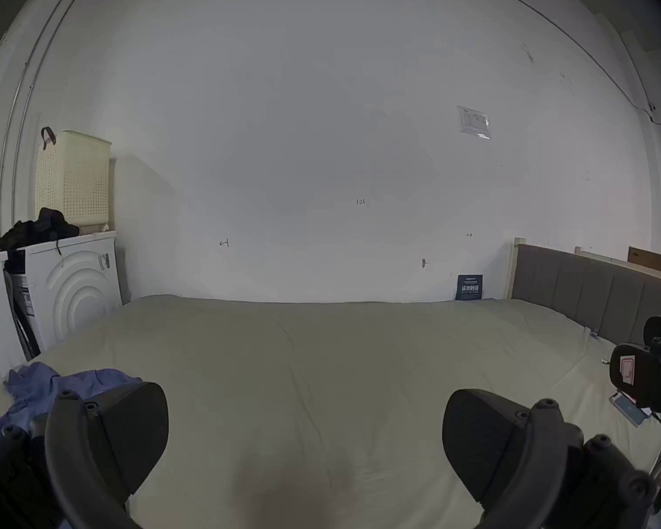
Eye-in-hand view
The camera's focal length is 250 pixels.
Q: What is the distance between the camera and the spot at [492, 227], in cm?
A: 119.6
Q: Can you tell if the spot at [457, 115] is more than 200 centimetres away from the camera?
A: Nope.
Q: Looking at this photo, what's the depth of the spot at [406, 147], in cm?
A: 109.6
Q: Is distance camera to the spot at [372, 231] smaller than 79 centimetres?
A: Nope.
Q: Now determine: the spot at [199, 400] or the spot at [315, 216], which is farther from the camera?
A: spot at [315, 216]
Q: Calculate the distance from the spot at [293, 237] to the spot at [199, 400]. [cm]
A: 82.7
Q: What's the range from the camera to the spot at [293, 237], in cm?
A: 112.5
